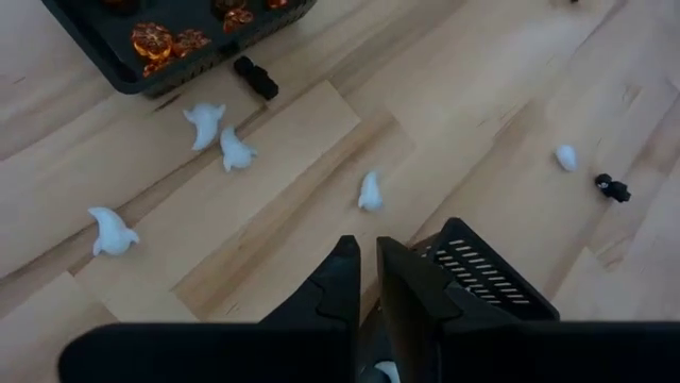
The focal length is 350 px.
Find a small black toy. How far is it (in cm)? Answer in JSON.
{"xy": [249, 70], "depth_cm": 23.2}
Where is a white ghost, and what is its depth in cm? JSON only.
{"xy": [117, 235], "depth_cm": 19.3}
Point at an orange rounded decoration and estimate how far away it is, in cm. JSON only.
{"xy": [152, 37], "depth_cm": 21.5}
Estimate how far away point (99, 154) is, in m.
0.203
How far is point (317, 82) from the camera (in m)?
0.259
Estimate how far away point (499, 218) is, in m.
0.301
